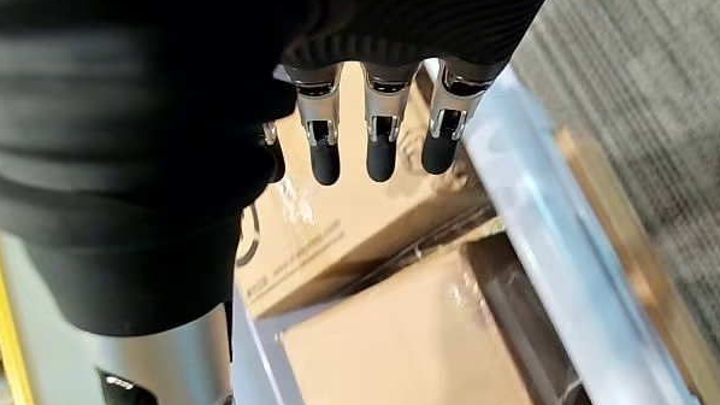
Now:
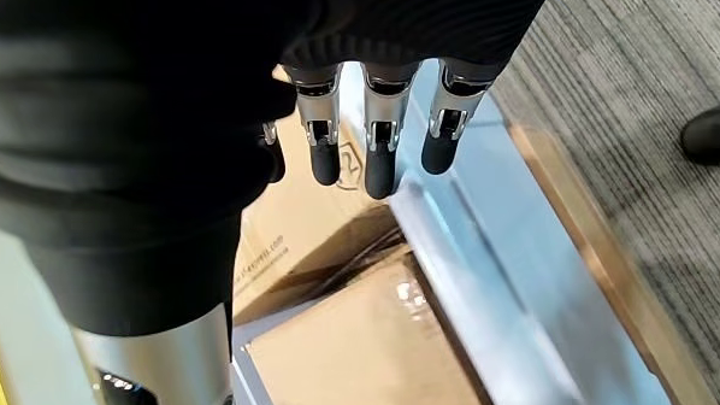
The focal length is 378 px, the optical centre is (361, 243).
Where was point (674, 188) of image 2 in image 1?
[718, 204]
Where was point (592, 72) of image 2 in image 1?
[640, 80]
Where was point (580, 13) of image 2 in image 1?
[631, 18]
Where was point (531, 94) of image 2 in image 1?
[573, 98]
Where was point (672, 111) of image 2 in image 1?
out of view
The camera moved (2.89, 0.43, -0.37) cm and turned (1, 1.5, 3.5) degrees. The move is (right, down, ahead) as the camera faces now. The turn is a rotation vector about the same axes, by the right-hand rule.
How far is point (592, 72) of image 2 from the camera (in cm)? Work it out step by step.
Match in image 1: (640, 80)
Lens distortion: small
With the camera's turn undone = (640, 80) rotated by (-1, -1.5, -3.5) degrees = (613, 75)
Shift in x = 613 - 592 = 21 px
Pixels from centre = 613 - 361 = 252 px
Depth = (focal length * move right - pixels from centre * move ahead) / shift = (378 * 2.89 - 252 * (-0.37)) / 21 = (1092.42 - (-93.24)) / 21 = 1185.66 / 21 = 56.5 cm
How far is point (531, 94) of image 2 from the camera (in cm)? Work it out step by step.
Match in image 1: (573, 98)
Lens distortion: small
With the camera's turn undone = (573, 98) rotated by (-1, -1.5, -3.5) degrees = (550, 95)
Shift in x = 550 - 531 = 19 px
Pixels from centre = 550 - 361 = 189 px
Depth = (focal length * move right - pixels from centre * move ahead) / shift = (378 * 2.89 - 189 * (-0.37)) / 19 = (1092.42 - (-69.93)) / 19 = 1162.35 / 19 = 61.2 cm
